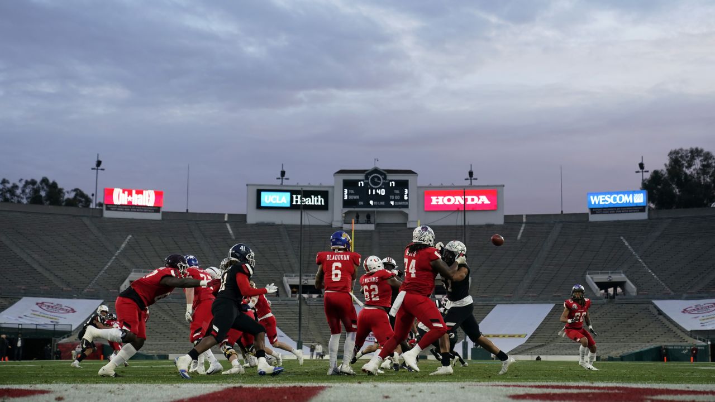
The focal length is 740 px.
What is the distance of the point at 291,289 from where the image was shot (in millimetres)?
68000

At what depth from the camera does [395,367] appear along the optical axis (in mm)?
17312

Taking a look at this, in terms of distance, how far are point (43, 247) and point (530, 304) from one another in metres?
42.8

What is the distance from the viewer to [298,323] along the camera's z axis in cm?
5909

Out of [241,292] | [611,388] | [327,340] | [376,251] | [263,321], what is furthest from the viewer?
[376,251]

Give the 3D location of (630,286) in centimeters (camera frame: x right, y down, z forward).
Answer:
(2298, 716, 6181)

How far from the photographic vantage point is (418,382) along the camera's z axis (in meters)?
10.9

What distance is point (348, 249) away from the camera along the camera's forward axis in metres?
14.5

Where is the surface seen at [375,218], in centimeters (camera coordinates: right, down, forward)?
(181, 181, 7569)

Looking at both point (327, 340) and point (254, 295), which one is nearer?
point (254, 295)

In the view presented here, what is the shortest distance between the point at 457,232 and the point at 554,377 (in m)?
60.5

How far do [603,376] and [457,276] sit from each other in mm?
3351

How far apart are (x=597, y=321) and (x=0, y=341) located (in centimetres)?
4134

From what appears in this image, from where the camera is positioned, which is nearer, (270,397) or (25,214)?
(270,397)

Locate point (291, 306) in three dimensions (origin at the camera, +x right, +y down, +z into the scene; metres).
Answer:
(-5.55, 8.95, 62.16)

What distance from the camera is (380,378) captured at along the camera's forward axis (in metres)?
12.1

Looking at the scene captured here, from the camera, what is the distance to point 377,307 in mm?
15164

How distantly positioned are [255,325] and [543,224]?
65585 millimetres

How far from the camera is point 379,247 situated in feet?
236

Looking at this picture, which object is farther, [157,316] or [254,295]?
[157,316]

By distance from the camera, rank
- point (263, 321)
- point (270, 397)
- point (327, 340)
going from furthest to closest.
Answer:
1. point (327, 340)
2. point (263, 321)
3. point (270, 397)

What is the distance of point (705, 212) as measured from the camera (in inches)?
2835

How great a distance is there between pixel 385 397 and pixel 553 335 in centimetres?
4843
